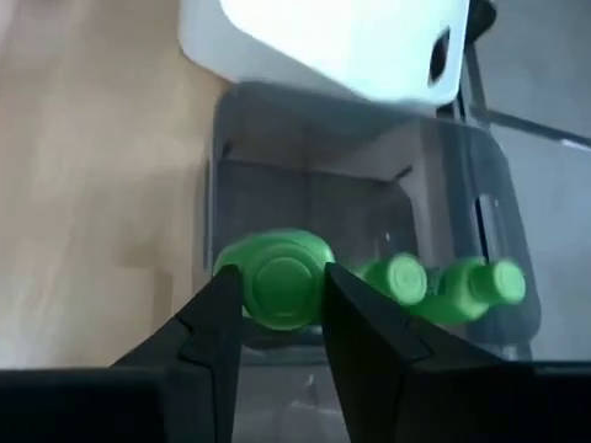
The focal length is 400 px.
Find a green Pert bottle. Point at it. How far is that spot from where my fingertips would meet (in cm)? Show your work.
Where the fingertips would meet: pixel (289, 287), depth ≈ 10.9 cm
Green Pert bottle: pixel (395, 276), depth ≈ 18.6 cm
Forward = object depth − fingertip depth = 18.6 − 10.9 = 7.7 cm
Right of the fingertips ≈ 5.7 cm
Down from the fingertips ≈ 0.8 cm
Straight-line distance = √(forward² + right² + down²) = √(7.7² + 5.7² + 0.8²) = 9.6 cm
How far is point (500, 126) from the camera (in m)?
1.746
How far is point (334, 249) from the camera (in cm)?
29.6
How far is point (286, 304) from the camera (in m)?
0.104
